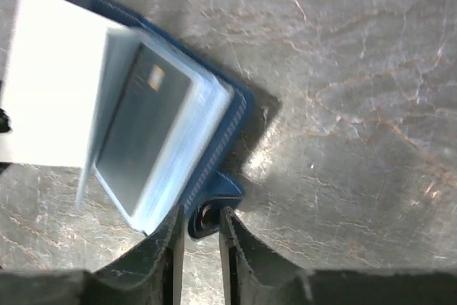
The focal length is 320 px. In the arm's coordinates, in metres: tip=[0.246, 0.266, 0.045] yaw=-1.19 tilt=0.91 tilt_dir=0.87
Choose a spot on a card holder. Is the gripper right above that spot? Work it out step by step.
Card holder: pixel (209, 191)
Where the gripper would land: (225, 203)
Offset right in the picture ~ -0.006 m
Offset up in the picture ~ 0.007 m
Picture right, in the arm's axes = (cos(yaw), sin(yaw)) = (cos(-1.19), sin(-1.19)) = (0.372, -0.928)
Picture up, in the arm's axes = (-sin(yaw), cos(yaw)) = (0.928, 0.372)
Move = offset right * picture right + offset up * picture up = -0.006 * (0.372, -0.928) + 0.007 * (0.928, 0.372) = (0.004, 0.008) m
Goal = tip + move = (0.246, 0.266) + (0.004, 0.008) = (0.250, 0.274) m
Distance to move = sqrt(0.004**2 + 0.008**2) = 0.009 m
Lined up (within 0.02 m)? 0.009 < 0.02, so yes
